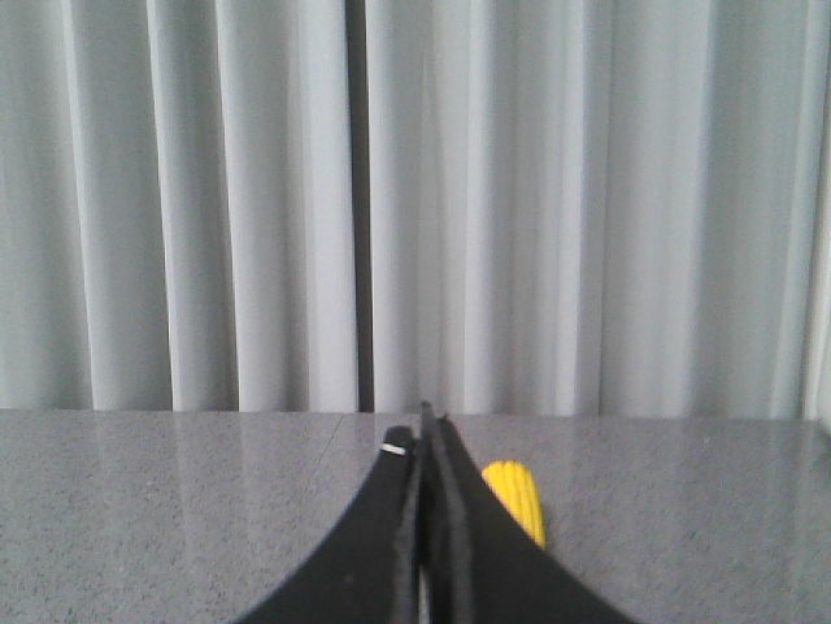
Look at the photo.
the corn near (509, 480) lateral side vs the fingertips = right
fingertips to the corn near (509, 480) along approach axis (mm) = 335
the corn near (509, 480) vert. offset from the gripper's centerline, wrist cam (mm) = down 249
